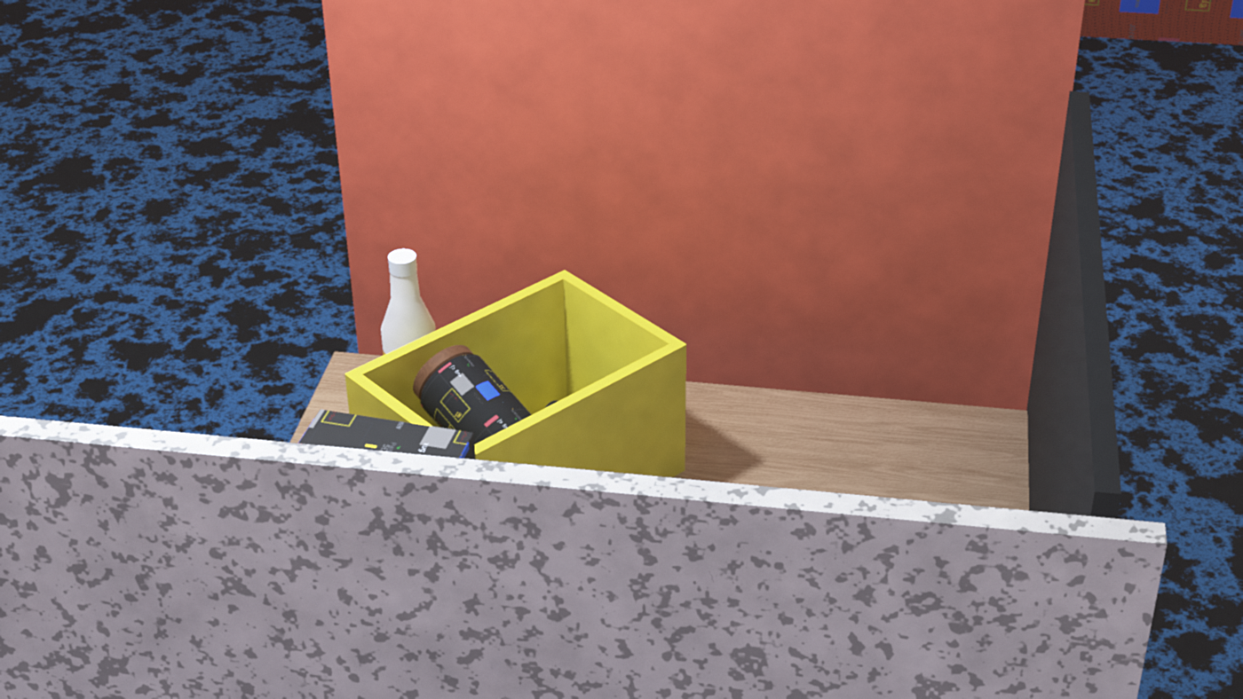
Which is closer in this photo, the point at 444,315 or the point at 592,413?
the point at 592,413

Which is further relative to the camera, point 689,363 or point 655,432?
point 689,363

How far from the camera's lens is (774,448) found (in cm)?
220.4

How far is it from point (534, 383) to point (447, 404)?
23.5cm

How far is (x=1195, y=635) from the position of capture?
3.06 meters

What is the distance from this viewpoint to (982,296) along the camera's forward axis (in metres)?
2.32

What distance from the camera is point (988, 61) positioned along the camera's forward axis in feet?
7.06

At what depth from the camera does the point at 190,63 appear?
4748mm

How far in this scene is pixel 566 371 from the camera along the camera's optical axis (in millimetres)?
2256

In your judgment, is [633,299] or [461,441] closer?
[461,441]

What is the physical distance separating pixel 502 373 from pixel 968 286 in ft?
1.87

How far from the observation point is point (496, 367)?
7.129ft

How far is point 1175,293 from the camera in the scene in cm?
386.8

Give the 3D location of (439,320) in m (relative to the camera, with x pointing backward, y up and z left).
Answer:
(-2.469, 0.036, 0.229)

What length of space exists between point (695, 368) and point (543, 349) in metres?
0.30

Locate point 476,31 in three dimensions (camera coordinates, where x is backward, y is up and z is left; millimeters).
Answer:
(-2231, 363, 166)

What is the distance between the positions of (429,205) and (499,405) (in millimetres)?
458

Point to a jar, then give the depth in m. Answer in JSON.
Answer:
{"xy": [466, 394], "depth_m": 2.001}
